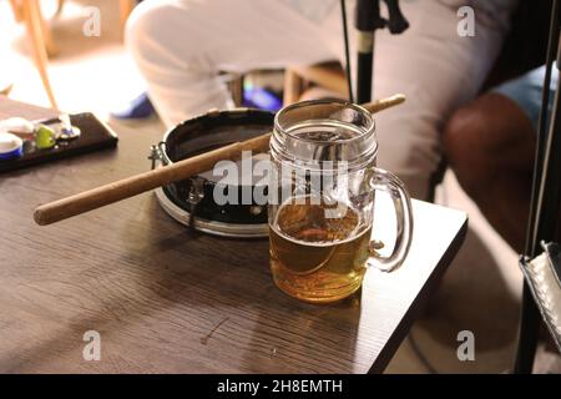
Is the wooden drumstick at (163, 175) less than 200 centimetres out from the lens? Format: JSON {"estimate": true}
Give an estimate of the distance between the wooden drumstick at (163, 175) and the jar handle at (400, 216). [cm] Format: JSON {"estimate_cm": 18.5}
Estimate the real-world distance between the point at (374, 281) and the glass mason jar mug at (328, 200). [cm] Format: JSON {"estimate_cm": 7.4}
Find the distance between the glass mason jar mug at (328, 200) and the camera. [cm] Format: JSON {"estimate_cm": 80.9}
Not the pixel distance, the real one: how far is the point at (116, 262) from the point at (244, 259)? [cm] Format: JSON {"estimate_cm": 10.0}
Work out how far the jar handle at (400, 216) is from the camera's viewpoint. [cm] Format: JSON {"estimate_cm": 78.1}
